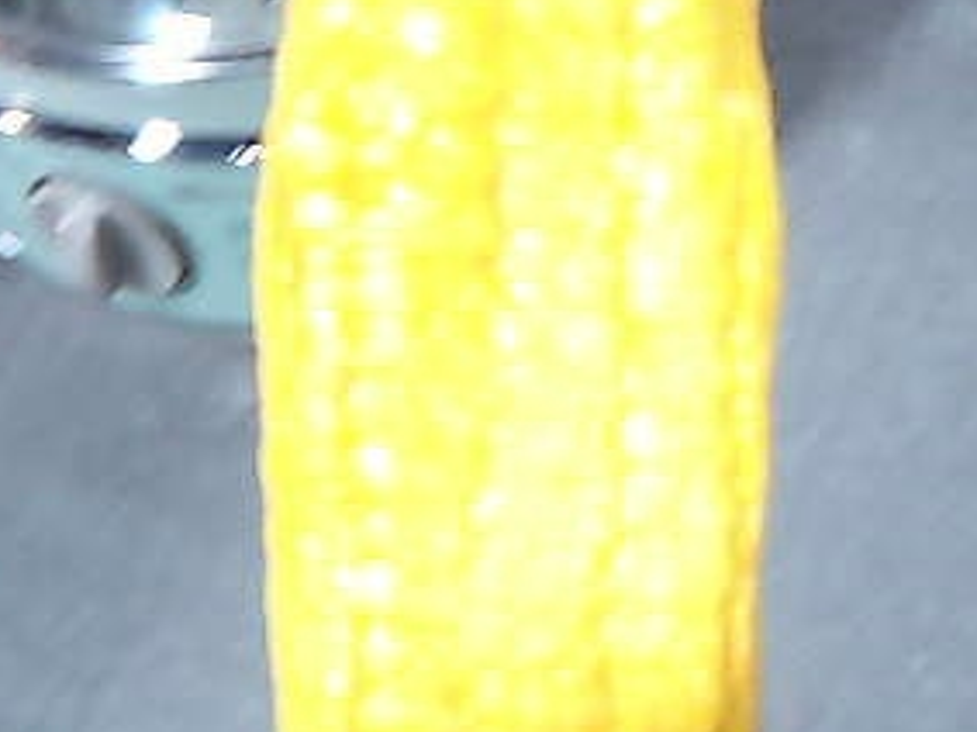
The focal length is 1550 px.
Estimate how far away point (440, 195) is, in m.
0.10
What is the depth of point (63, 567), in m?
0.44
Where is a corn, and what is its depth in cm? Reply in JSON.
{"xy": [516, 440], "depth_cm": 9.6}
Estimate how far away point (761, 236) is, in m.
0.10
